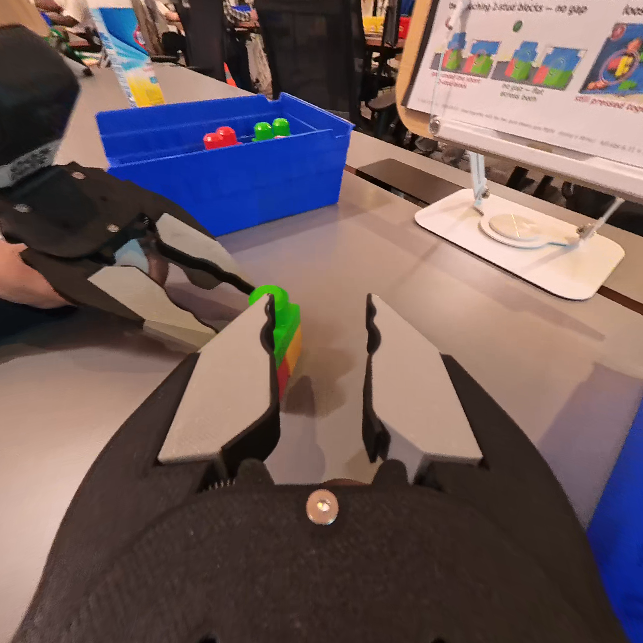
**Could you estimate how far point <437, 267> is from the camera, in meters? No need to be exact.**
0.32 m

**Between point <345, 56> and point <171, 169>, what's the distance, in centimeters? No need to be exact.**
108 cm

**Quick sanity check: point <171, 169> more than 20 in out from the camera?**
no

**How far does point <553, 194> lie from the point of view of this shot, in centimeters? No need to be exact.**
208 cm

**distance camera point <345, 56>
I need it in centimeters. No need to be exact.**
97 cm

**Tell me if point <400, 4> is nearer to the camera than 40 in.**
no

